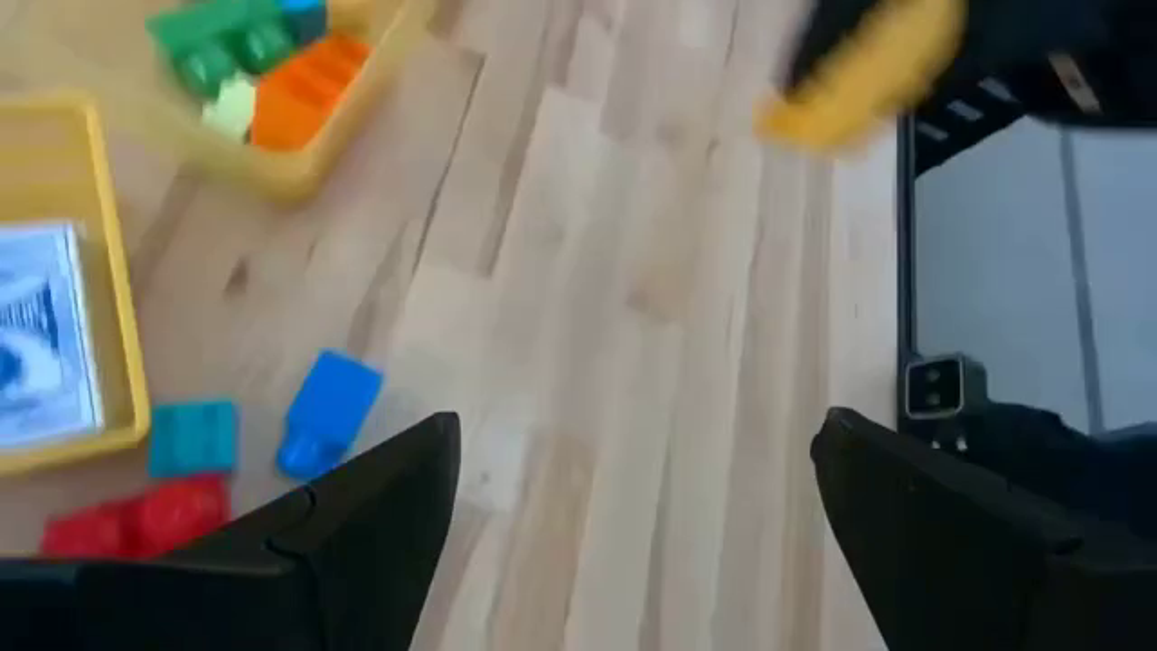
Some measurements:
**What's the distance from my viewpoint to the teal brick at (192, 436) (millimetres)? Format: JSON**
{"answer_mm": 260}

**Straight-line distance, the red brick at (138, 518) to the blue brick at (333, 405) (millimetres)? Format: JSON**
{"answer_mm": 85}

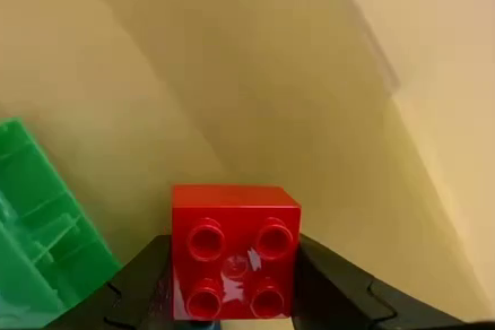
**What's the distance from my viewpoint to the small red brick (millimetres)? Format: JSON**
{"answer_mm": 94}

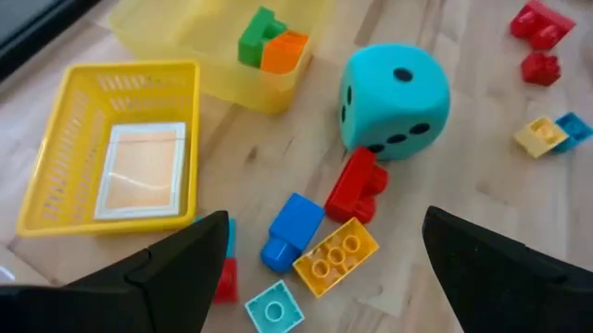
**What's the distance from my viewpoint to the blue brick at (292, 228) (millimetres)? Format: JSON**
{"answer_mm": 233}

